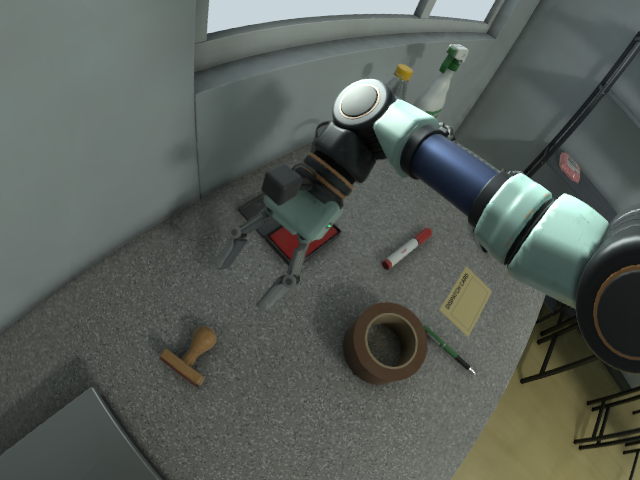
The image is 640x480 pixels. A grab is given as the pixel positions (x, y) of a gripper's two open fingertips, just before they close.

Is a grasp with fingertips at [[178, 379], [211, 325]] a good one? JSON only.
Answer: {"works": true}

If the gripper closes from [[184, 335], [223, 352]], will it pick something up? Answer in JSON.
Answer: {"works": true}

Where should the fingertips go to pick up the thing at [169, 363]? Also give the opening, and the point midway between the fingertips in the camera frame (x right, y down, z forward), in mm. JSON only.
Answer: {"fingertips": [[178, 380], [204, 324]], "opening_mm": 88, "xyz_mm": [-171, 149, 384]}

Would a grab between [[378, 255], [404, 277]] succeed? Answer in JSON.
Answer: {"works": false, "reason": "off_balance"}

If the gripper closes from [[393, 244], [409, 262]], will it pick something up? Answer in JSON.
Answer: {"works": true}

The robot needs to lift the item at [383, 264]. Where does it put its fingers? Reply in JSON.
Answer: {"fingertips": [[400, 241], [413, 257]]}

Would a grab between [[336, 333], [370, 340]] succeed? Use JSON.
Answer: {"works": true}

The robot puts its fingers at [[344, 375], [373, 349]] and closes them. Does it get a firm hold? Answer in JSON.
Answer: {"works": true}

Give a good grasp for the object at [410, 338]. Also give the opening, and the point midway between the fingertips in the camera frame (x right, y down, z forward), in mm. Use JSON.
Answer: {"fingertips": [[390, 360], [404, 385]], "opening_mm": 43, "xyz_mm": [113, 193, 427]}

